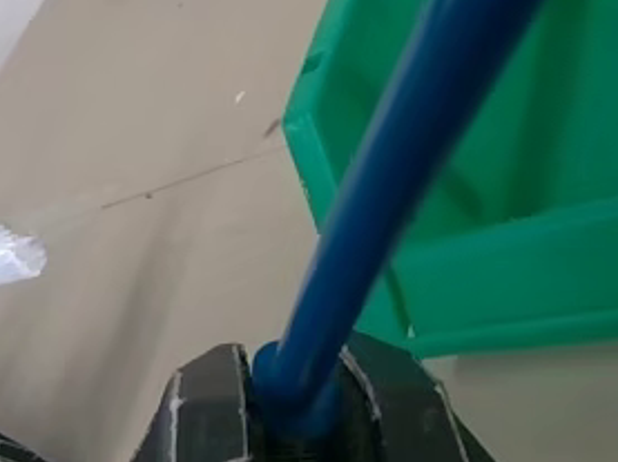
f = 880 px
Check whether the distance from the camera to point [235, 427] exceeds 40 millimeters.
yep
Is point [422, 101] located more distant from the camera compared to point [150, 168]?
nope
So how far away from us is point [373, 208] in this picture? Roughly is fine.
63 millimeters
